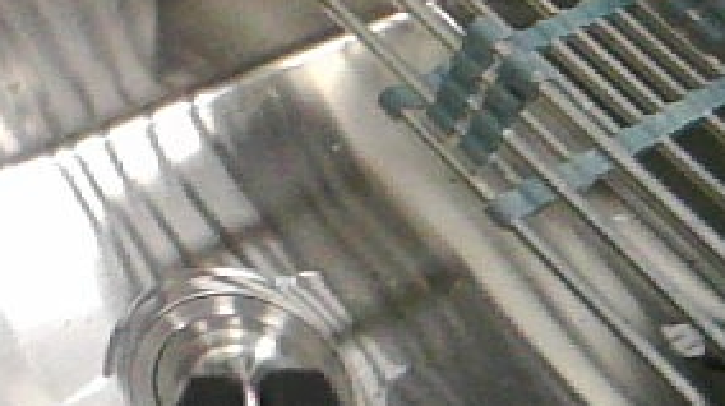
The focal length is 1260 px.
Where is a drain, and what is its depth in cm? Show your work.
Pixel: (213, 323)
Opposite edges: (107, 365), (343, 323)
Size in pixels = √((343 − 107)² + (365 − 323)²) = 240 px
Actual size ≈ 12.6 cm
Depth = focal length × actual size ÷ size in pixels = 1260 × 12.6 ÷ 240 = 66.2 cm
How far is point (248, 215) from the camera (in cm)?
67.7
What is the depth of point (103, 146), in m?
0.677
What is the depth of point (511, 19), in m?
0.657
